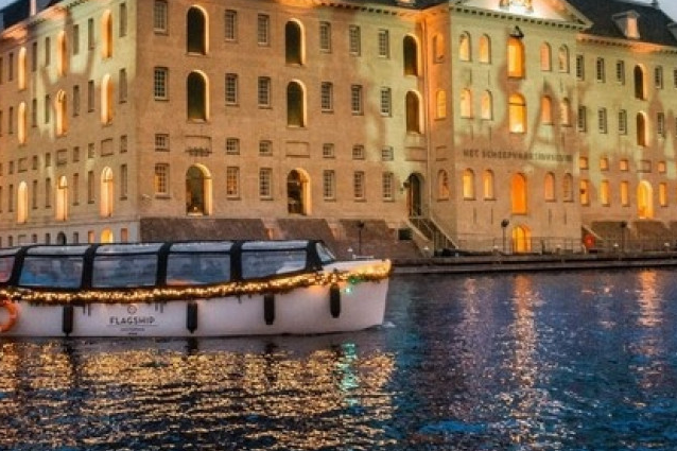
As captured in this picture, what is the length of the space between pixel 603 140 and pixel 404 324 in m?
54.0

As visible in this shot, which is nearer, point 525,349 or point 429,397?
point 429,397

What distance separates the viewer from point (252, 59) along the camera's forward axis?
5825cm

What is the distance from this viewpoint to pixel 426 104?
2600 inches

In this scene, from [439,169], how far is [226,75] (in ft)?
50.4

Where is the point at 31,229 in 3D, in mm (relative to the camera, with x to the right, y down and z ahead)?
(-18309, 259, 63221)

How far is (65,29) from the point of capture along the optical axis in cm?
6058

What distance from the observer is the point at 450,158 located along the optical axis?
64536mm

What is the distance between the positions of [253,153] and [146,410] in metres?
45.3

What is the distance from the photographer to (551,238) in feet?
225

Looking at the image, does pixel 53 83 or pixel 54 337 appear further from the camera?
pixel 53 83

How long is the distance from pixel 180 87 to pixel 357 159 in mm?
12042

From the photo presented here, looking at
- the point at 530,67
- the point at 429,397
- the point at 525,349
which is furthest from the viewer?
the point at 530,67

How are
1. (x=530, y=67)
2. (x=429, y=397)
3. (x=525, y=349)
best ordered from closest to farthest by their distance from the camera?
1. (x=429, y=397)
2. (x=525, y=349)
3. (x=530, y=67)

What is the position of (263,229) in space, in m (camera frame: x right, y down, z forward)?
(-3.97, 0.22, 56.85)

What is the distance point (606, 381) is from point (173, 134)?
4191 centimetres

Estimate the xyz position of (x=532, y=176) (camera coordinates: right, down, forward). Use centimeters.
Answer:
(1217, -308, 6842)

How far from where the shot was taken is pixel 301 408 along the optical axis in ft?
44.8

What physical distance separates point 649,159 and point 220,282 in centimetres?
6230

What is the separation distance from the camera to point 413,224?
64854 mm

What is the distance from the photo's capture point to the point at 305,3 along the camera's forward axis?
60.0 m

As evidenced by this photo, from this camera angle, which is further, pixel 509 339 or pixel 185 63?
pixel 185 63

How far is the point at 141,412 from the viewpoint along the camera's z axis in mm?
13338
